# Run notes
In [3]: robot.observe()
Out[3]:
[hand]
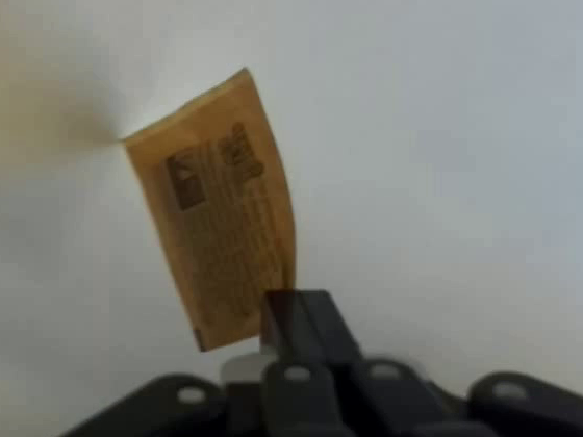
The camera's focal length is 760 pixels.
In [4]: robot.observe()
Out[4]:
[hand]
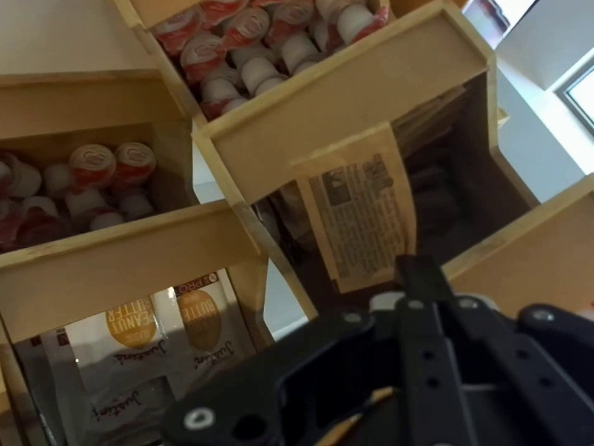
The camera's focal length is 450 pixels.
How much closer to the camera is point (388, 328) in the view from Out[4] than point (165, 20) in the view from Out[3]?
6.4 centimeters.
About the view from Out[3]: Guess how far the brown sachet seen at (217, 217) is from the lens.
17.6 centimeters.
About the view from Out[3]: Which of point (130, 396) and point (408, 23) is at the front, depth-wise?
Point (130, 396).
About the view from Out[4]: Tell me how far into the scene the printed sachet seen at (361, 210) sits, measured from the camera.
17.9 centimeters.
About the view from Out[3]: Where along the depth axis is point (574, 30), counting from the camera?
23.2 centimeters.
